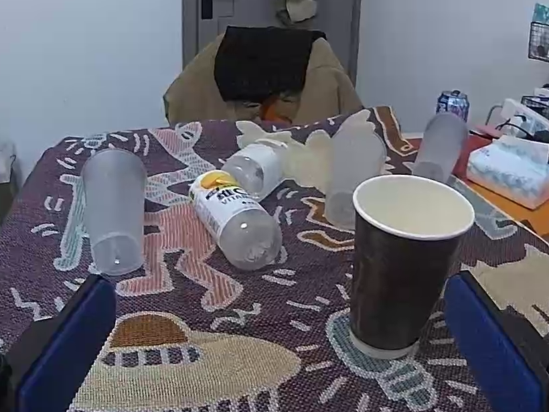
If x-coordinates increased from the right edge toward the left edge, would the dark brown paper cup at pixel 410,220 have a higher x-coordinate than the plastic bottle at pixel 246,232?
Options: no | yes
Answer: no
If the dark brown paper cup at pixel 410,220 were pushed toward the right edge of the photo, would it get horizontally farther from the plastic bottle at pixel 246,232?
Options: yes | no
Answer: yes
